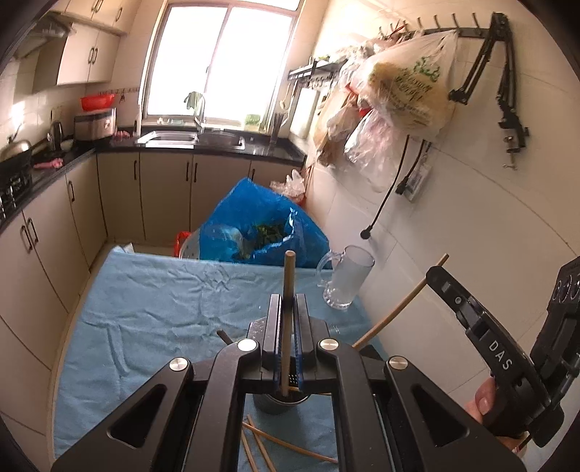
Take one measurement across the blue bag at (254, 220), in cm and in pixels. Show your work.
Actual size: about 39.7 cm
Endpoints: (209, 217), (317, 226)
Apparent size = sqrt((317 - 209)^2 + (226 - 217)^2) = 108 px
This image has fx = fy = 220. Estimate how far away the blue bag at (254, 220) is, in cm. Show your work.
Depth = focal length * actual size / apparent size = 220 * 39.7 / 108 = 80.9 cm
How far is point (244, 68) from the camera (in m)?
1.408
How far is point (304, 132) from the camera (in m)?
1.380
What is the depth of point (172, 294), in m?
0.446
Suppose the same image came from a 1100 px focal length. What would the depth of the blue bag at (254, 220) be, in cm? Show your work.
Depth = focal length * actual size / apparent size = 1100 * 39.7 / 108 = 404.4 cm
